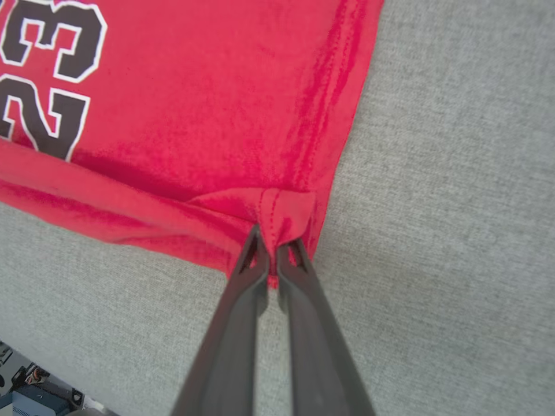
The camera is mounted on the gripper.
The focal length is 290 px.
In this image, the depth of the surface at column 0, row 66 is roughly 160 mm.
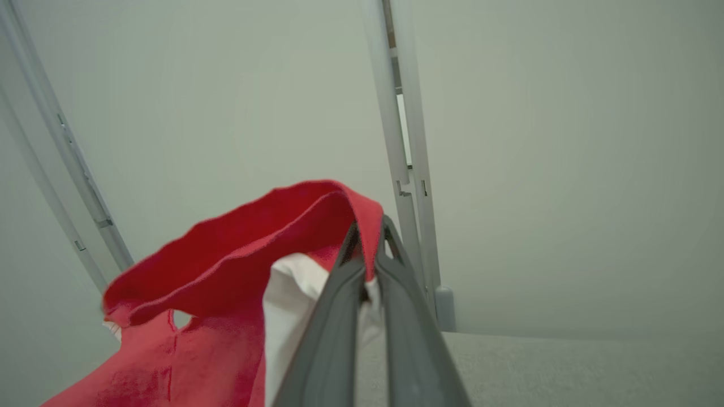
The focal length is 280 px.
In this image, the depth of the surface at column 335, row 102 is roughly 588 mm.
